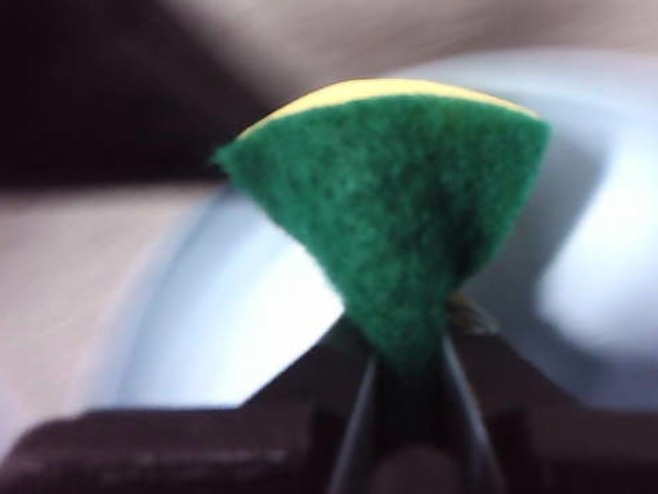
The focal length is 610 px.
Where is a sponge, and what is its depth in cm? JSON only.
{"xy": [399, 179], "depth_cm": 10.0}
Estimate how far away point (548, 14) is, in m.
0.30
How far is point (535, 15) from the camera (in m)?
0.30
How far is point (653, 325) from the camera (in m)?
0.23
